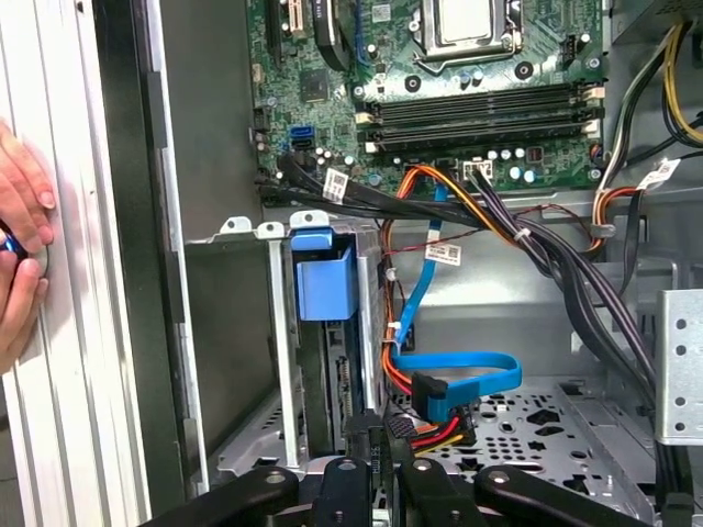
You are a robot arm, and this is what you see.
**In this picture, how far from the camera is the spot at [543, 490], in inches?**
4.0

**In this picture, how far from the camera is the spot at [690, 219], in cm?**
19.9

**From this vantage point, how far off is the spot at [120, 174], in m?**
0.184

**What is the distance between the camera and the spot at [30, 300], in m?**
0.382

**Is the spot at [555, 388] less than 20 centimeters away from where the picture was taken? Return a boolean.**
False

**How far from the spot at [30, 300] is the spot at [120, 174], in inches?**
11.0

